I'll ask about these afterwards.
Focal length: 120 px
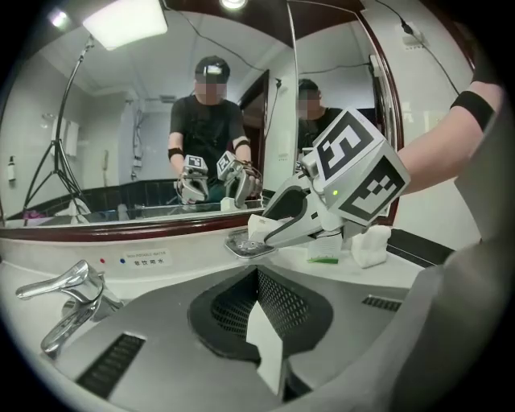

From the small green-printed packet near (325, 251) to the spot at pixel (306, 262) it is 6 cm.
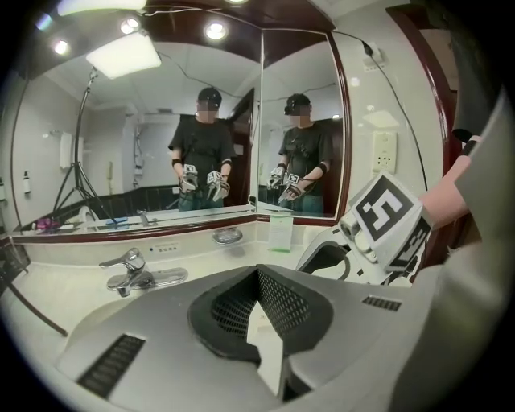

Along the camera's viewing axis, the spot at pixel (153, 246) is 33 cm out.
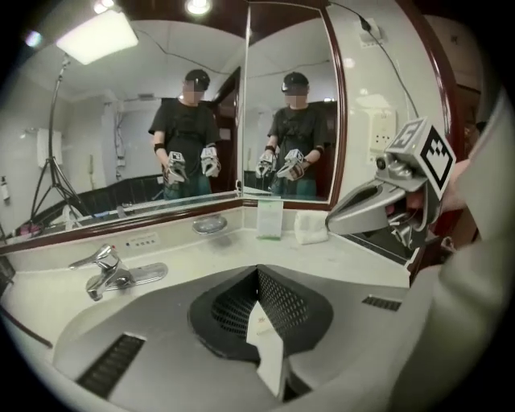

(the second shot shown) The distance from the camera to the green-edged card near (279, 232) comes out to 47 cm.
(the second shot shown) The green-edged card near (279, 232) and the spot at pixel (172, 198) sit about 240 cm from each other.
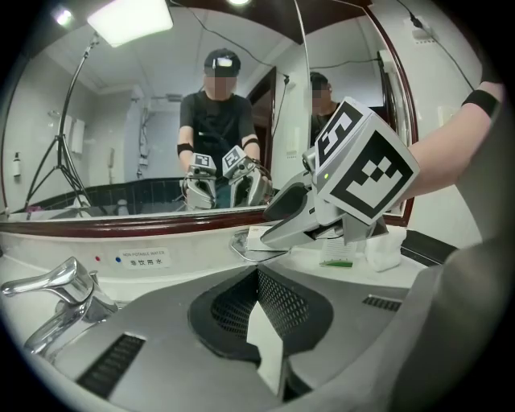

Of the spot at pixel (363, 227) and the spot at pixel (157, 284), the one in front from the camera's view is the spot at pixel (363, 227).
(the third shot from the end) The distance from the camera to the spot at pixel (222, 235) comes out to 43 cm.
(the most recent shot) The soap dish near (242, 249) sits 20 cm from the camera.
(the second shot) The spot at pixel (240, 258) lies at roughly 43 cm from the camera.
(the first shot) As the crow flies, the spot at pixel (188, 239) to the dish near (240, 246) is 11 cm.
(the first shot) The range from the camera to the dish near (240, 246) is 23 cm.
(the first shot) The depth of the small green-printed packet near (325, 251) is 29 cm.
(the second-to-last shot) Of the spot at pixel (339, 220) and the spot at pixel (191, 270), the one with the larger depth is the spot at pixel (191, 270).
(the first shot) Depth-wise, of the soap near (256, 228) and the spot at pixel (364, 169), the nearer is the spot at pixel (364, 169).
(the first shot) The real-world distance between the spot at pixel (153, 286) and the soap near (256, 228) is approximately 25 cm.
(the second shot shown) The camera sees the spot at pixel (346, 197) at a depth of 43 cm.
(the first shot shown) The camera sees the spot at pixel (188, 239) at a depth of 22 cm.
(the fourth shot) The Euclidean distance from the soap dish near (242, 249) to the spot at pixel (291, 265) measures 15 cm.
